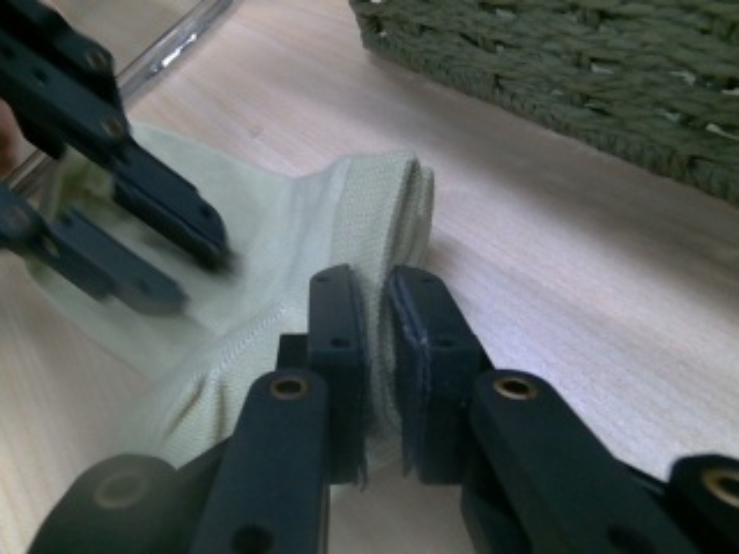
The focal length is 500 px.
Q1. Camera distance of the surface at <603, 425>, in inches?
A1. It's about 4.4 in away.

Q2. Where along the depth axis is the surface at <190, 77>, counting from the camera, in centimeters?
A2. Looks like 21.9 cm.

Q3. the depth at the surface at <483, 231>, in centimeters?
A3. 14.0 cm or so.

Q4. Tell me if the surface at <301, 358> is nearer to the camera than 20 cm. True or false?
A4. true

